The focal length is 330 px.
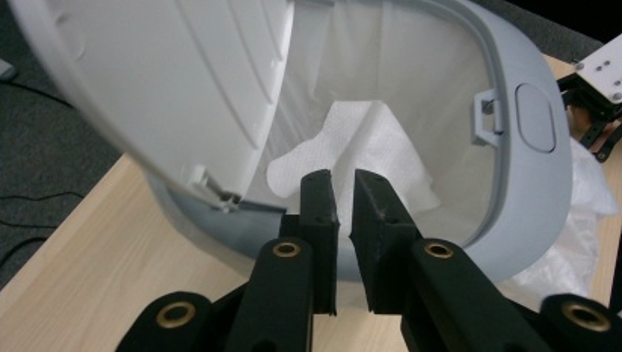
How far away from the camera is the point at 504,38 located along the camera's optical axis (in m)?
0.19

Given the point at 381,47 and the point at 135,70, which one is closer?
the point at 135,70

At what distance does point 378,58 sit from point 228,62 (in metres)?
0.14

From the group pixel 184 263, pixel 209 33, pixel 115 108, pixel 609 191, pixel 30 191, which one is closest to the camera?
pixel 115 108

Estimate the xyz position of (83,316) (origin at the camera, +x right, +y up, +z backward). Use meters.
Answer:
(-0.243, -0.150, -0.349)

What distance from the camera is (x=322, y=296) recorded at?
82mm

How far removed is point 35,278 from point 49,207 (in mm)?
906

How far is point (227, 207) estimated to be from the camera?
0.14m

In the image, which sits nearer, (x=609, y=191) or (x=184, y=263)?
(x=609, y=191)

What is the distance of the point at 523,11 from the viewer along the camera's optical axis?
57.39 inches

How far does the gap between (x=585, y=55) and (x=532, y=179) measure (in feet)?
5.52

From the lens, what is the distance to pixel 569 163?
161 mm

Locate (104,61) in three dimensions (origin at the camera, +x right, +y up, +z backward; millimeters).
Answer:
(-45, 25, -71)

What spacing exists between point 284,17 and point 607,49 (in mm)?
337

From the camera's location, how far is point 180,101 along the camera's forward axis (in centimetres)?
10.6

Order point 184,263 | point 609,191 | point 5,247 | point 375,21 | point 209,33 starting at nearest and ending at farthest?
point 209,33, point 609,191, point 375,21, point 184,263, point 5,247

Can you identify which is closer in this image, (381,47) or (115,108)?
(115,108)

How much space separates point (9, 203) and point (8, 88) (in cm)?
49.3

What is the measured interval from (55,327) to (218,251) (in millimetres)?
320

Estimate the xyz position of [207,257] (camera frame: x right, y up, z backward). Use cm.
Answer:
(-11.8, -9.4, -37.6)

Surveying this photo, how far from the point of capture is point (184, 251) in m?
0.38

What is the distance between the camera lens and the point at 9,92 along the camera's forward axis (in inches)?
49.17

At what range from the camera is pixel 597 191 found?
0.543 feet
